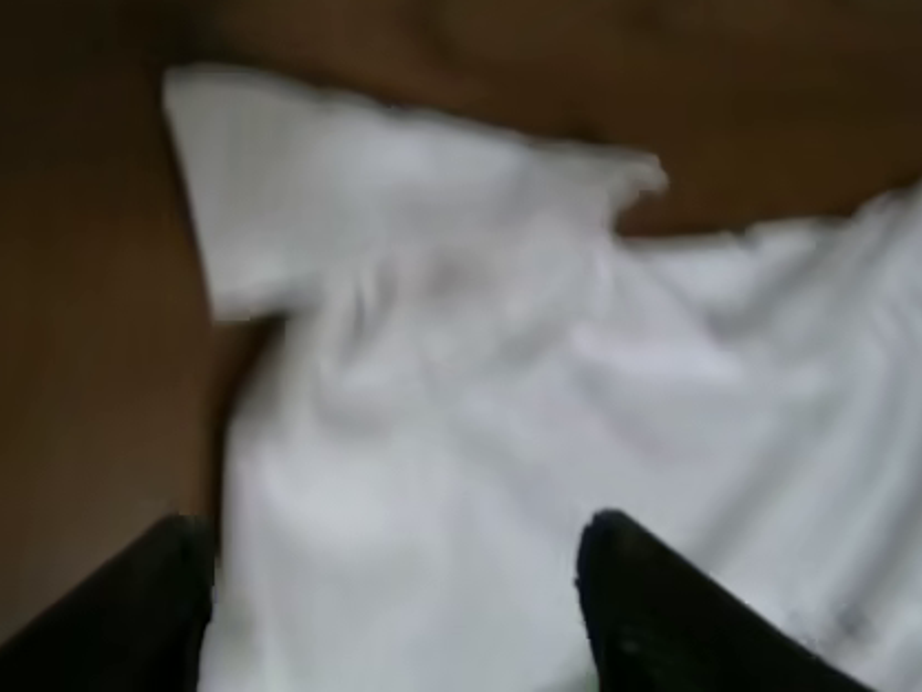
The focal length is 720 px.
- Suppose you drive the end effector forward by 22 cm. Would you still come up short of the short sleeve at (372,206)? (Y/N)
- N
